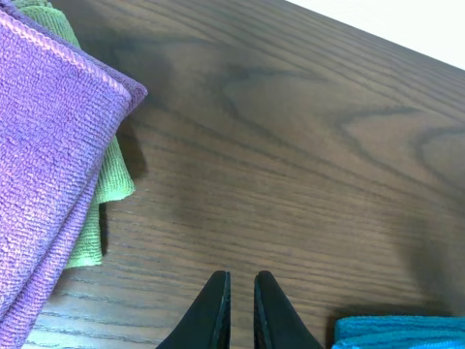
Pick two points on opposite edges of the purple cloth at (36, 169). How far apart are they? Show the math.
Real span ~ 13.0 cm
Edge pixels: (36, 26), (36, 316)
Span in the image = 316 - 26 = 290 px
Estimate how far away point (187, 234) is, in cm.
22.6
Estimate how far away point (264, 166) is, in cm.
25.2
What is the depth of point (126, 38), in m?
0.234
